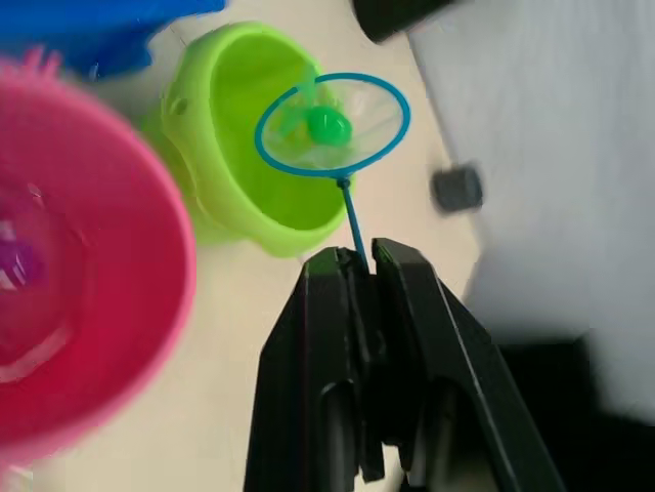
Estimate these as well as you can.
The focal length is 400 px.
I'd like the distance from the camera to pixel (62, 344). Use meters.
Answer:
About 0.18 m from the camera.
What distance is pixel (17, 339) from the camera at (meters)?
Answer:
Roughly 0.17 m.
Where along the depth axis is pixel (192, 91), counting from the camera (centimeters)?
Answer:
I'd estimate 18 cm.
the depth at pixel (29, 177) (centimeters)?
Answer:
17 cm or so.
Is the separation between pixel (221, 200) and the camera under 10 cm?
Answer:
No
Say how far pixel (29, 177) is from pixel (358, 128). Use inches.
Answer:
Just about 6 in.
